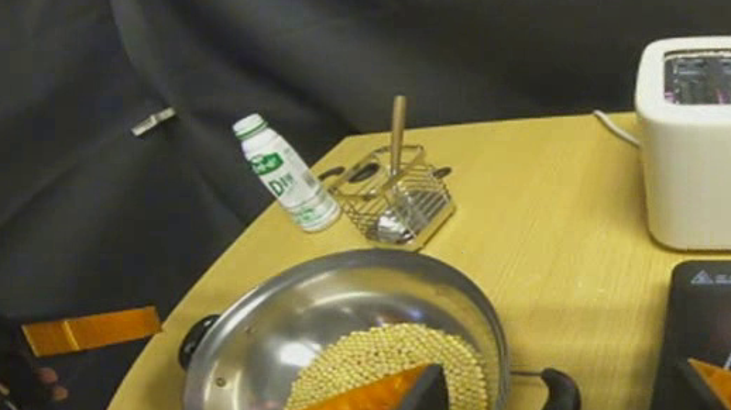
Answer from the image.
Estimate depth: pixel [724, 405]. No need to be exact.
7 cm
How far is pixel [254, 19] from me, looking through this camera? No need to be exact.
83 cm
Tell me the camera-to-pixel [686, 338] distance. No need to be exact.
18 cm
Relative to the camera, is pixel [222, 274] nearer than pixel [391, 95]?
Yep
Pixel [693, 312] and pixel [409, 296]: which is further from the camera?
Pixel [409, 296]
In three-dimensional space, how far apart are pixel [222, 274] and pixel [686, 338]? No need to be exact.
68 cm
